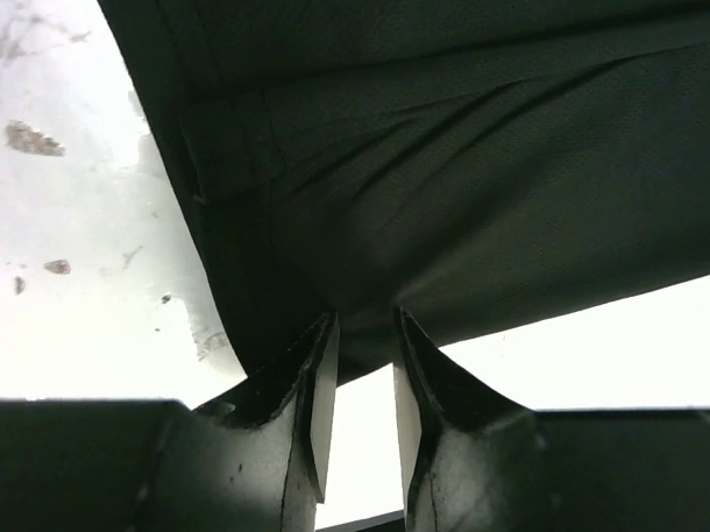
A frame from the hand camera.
depth of point (136, 2)	9.0 cm.
depth of the black cloth at (454, 160)	12.7 cm.
depth of point (180, 192)	11.4 cm.
depth of point (69, 278)	12.1 cm.
